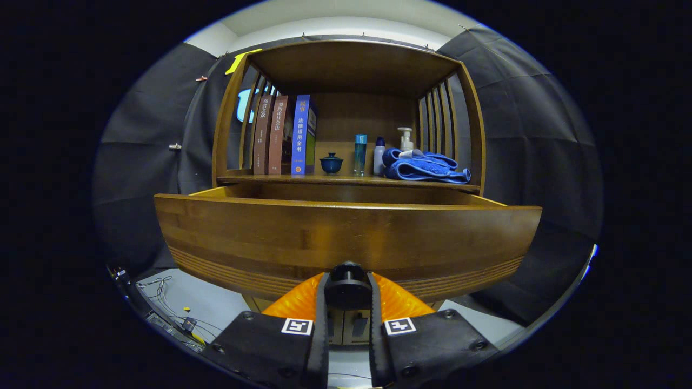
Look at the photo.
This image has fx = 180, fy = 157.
### Who's closer to the camera, the pump bottle located at column 404, row 139 or the blue folded towel located at column 425, row 167? Answer in a sentence.
Of the pump bottle located at column 404, row 139 and the blue folded towel located at column 425, row 167, nearest the camera position is the blue folded towel.

### At what distance from the camera does pixel column 421, row 257 appear? Answer in a sentence.
In this image, the depth of pixel column 421, row 257 is roughly 14.1cm.

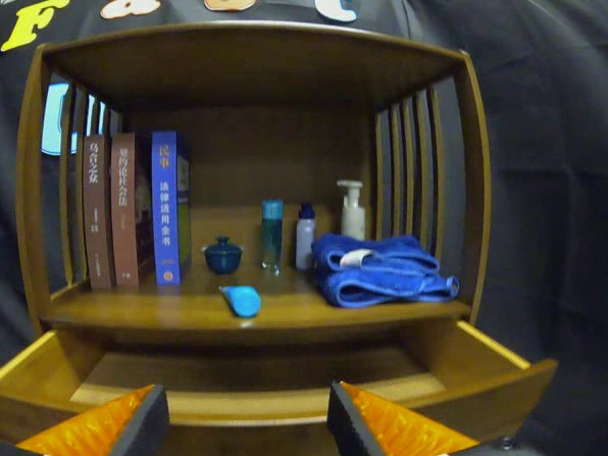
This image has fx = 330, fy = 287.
### Who's closer to the camera, the folded blue towel located at column 385, row 260 or the pump bottle located at column 352, row 209? Answer in a sentence.
Of the folded blue towel located at column 385, row 260 and the pump bottle located at column 352, row 209, nearest the camera position is the folded blue towel.

### At what distance from the camera does the countertop located at column 163, row 312 appear? Answer in a sentence.
In this image, the depth of the countertop located at column 163, row 312 is roughly 34.5cm.

